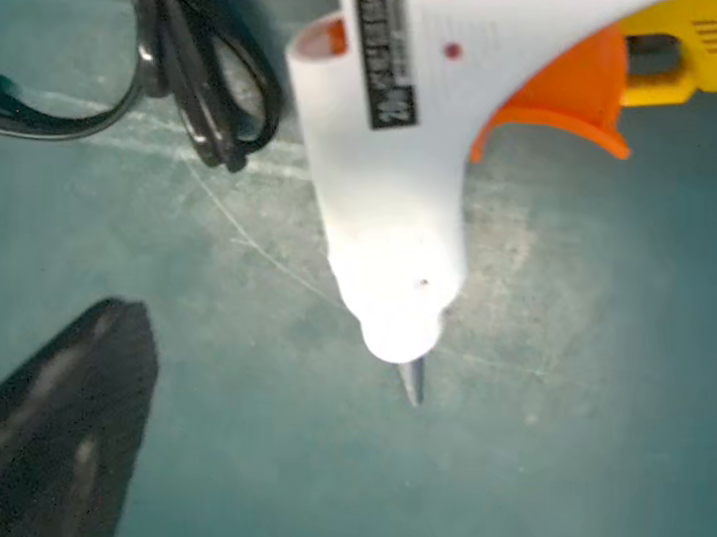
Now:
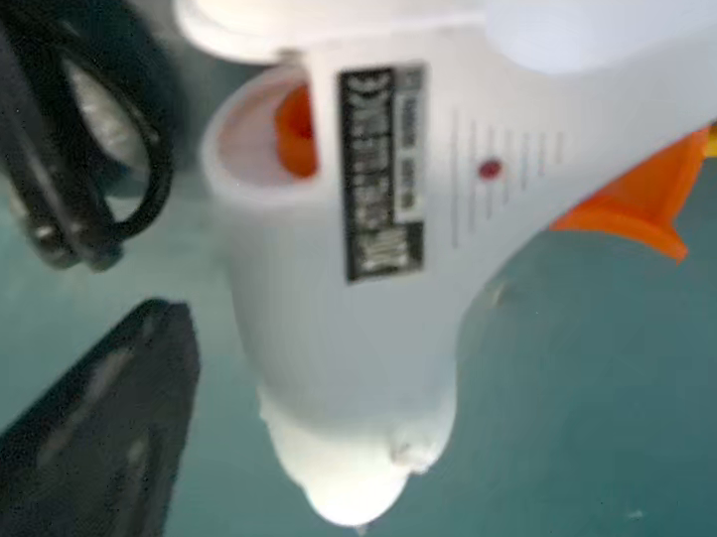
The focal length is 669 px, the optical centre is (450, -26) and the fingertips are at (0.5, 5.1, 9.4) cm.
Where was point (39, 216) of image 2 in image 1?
[199, 129]
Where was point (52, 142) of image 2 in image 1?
[208, 84]
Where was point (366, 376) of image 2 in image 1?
[392, 211]
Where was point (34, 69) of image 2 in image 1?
[198, 39]
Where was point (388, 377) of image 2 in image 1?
[408, 214]
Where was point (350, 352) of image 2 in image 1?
[379, 188]
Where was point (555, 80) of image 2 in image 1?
out of view
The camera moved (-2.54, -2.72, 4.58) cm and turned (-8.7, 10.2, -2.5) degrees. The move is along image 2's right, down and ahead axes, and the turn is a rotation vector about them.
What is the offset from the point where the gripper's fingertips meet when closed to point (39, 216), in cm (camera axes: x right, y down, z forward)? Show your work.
In image 1: (199, 129)
Lens distortion: small
With the camera's turn undone = (199, 129) rotated by (8.7, -10.2, 2.5) degrees = (55, 19)
Shift in y = 19 - 216 = -197 px
Pixels from centre = 19 - (-26) = 45 px
Depth = (focal length * move down - pixels from centre * move ahead) / shift = (669 * (-2.72) - 45 * 4.58) / (-197) = (-1819.68 - 206.1) / (-197) = -2025.78 / (-197) = 10.3 cm
Right of the camera: about -6.4 cm
Down from the camera: about 3.5 cm
Offset = (right, down, depth) - fingertips = (-6.4, 3.5, 10.3) - (0.5, 5.1, 9.4) = (-6.9, -1.6, 0.9) cm
Is that point where the fingertips would close? no
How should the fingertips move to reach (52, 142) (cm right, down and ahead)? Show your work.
In image 1: (208, 84)
Lens distortion: small
With the camera's turn undone = (208, 84) rotated by (8.7, -10.2, 2.5) degrees = (64, -28)
Shift in y = -28 - 142 = -170 px
Pixels from centre = -28 - (-26) = -2 px
Depth = (focal length * move down - pixels from centre * move ahead) / shift = (669 * (-2.72) - (-2) * 4.58) / (-170) = (-1819.68 - (-9.16)) / (-170) = -1810.52 / (-170) = 10.7 cm
Right of the camera: about -6.4 cm
Down from the camera: about 2.5 cm
Offset = (right, down, depth) - fingertips = (-6.4, 2.5, 10.7) - (0.5, 5.1, 9.4) = (-6.9, -2.6, 1.3) cm
Is that point where the fingertips would close? no
